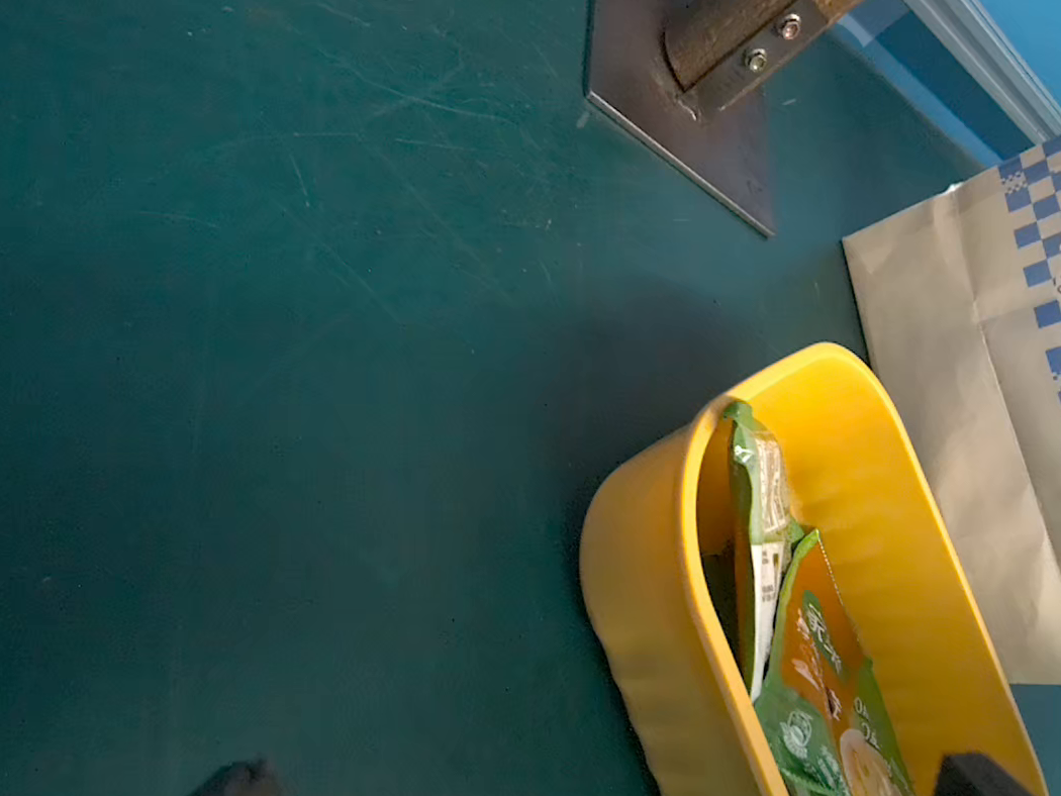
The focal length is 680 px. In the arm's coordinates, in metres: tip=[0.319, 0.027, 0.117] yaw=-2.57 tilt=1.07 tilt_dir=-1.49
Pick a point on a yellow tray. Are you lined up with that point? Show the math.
Yellow tray: at (661, 510)
Spot straight below the gripper: (333, 730)
Gap right in the image: about 0.062 m
Gap up in the image: about 0.050 m
Image right, in the arm's axes = (cos(yaw), sin(yaw)) = (cos(-2.57), sin(-2.57)) = (-0.841, -0.541)
Image up, in the arm's axes = (-sin(yaw), cos(yaw)) = (0.541, -0.841)
Move = gap right * image right + gap up * image up = 0.062 * (-0.841, -0.541) + 0.050 * (0.541, -0.841) = (-0.025, -0.076) m
New position = tip + move = (0.319, 0.027) + (-0.025, -0.076) = (0.294, -0.049) m
Distance to move = sqrt((-0.025)^2 + (-0.076)^2) = 0.080 m
Lined up (within 0.02 m)? 0.080 >= 0.02, so no
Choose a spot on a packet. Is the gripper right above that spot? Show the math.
Packet: at (823, 712)
Spot straight below the gripper: (333, 730)
Gap right in the image: about 0.138 m
Gap up in the image: about 0.002 m
Image right, in the arm's axes = (cos(yaw), sin(yaw)) = (cos(-2.57), sin(-2.57)) = (-0.841, -0.541)
Image up, in the arm's axes = (-sin(yaw), cos(yaw)) = (0.541, -0.841)
Move = gap right * image right + gap up * image up = 0.138 * (-0.841, -0.541) + 0.002 * (0.541, -0.841) = (-0.115, -0.076) m
New position = tip + move = (0.319, 0.027) + (-0.115, -0.076) = (0.204, -0.049) m
Distance to move = sqrt((-0.115)^2 + (-0.076)^2) = 0.138 m
Lined up (within 0.02 m)? 0.138 >= 0.02, so no
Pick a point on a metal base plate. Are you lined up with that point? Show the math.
Metal base plate: at (715, 147)
Spot straight below the gripper: (333, 730)
Gap right in the image: about 0.152 m
Gap up in the image: about 0.249 m
Image right, in the arm's axes = (cos(yaw), sin(yaw)) = (cos(-2.57), sin(-2.57)) = (-0.841, -0.541)
Image up, in the arm's axes = (-sin(yaw), cos(yaw)) = (0.541, -0.841)
Move = gap right * image right + gap up * image up = 0.152 * (-0.841, -0.541) + 0.249 * (0.541, -0.841) = (0.007, -0.292) m
New position = tip + move = (0.319, 0.027) + (0.007, -0.292) = (0.326, -0.265) m
Distance to move = sqrt(0.007^2 + (-0.292)^2) = 0.292 m
Lined up (within 0.02 m)? 0.292 >= 0.02, so no
